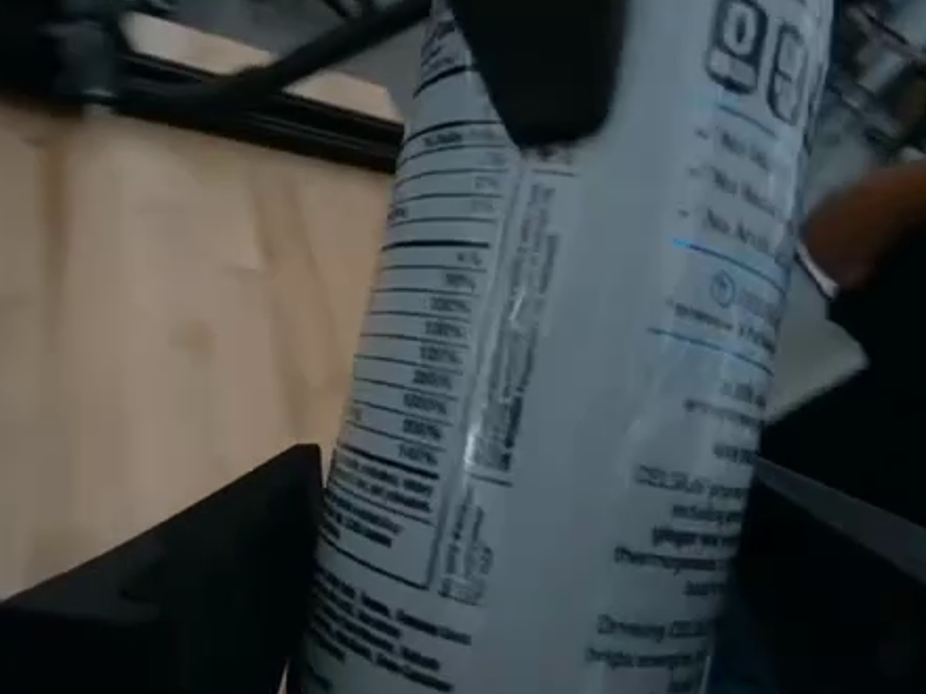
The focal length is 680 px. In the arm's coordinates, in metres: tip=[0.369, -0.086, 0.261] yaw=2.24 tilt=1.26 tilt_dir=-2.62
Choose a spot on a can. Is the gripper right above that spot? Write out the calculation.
Can: pixel (539, 480)
Where the gripper would land: (538, 487)
Offset right in the image ≈ -0.014 m
Offset up in the image ≈ -0.022 m
Image right, in the arm's axes = (cos(yaw), sin(yaw)) = (cos(2.24), sin(2.24)) = (-0.620, 0.784)
Image up, in the arm's axes = (-sin(yaw), cos(yaw)) = (-0.784, -0.620)
Move = offset right × image right + offset up × image up = -0.014 × (-0.620, 0.784) + (-0.022) × (-0.784, -0.620) = (0.026, 0.003) m
Goal = tip + move = (0.369, -0.086) + (0.026, 0.003) = (0.395, -0.083) m
Length of the move = √(0.026² + 0.003²) = 0.026 m
Lined up (within 0.02 m)? 0.026 ≥ 0.02, so no
